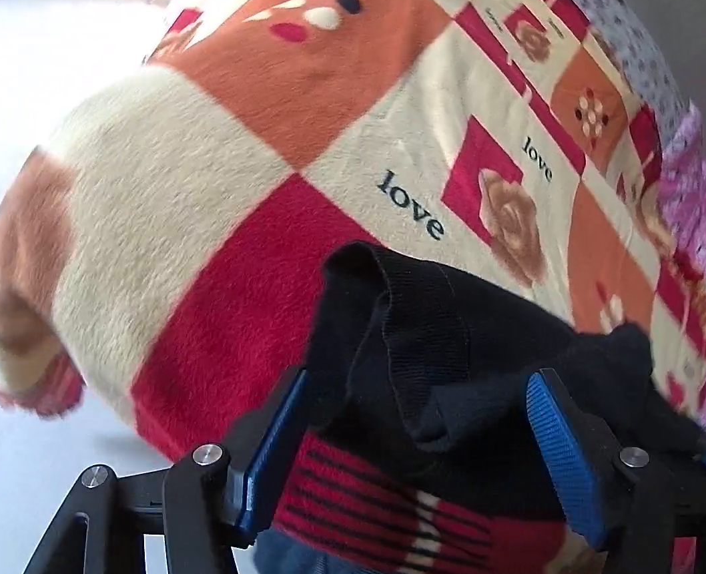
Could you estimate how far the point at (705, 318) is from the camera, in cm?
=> 94.3 centimeters
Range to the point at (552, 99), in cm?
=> 70.2 centimeters
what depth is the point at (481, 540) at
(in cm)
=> 17.4 centimeters
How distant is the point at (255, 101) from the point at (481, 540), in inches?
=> 10.4 inches
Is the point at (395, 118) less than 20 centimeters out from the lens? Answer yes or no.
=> no
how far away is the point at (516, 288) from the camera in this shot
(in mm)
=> 295 millimeters
